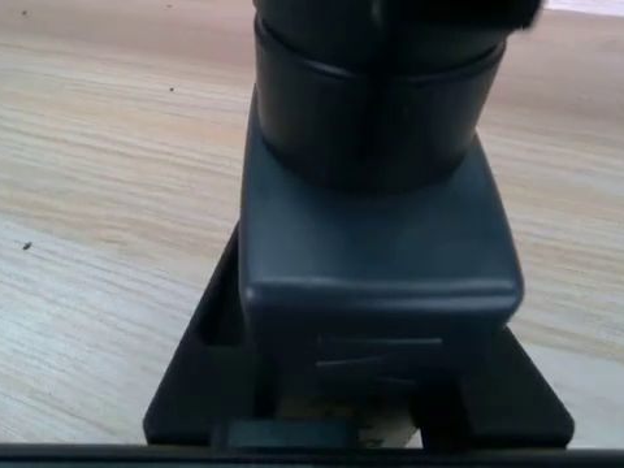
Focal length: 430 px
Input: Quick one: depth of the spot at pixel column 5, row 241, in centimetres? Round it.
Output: 18 cm
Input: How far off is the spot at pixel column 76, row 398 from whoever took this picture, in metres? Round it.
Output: 0.14 m
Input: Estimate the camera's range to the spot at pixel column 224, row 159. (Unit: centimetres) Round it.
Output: 22 cm
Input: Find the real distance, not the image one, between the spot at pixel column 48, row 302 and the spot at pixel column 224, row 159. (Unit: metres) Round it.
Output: 0.10 m
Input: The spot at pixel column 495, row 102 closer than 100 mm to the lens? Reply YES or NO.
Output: NO
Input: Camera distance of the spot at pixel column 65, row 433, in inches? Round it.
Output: 5 in
